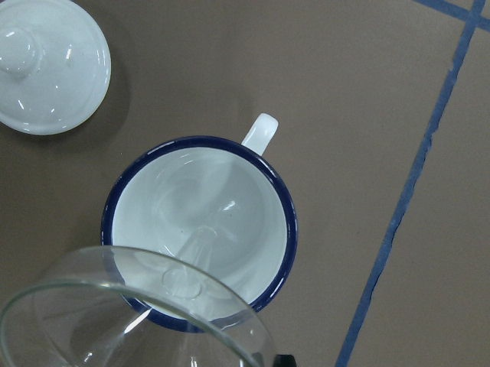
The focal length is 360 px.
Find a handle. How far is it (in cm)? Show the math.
Pixel: (260, 129)
Opposite edges: (251, 127), (271, 139)
Apparent size = √((271 − 251)² + (139 − 127)²) = 23 px
Actual size ≈ 1.5 cm
Depth = focal length × actual size ÷ apparent size = 360 × 1.5 ÷ 23 = 23.5 cm
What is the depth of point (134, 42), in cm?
29.0
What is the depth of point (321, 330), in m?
0.308
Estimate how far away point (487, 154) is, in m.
0.304
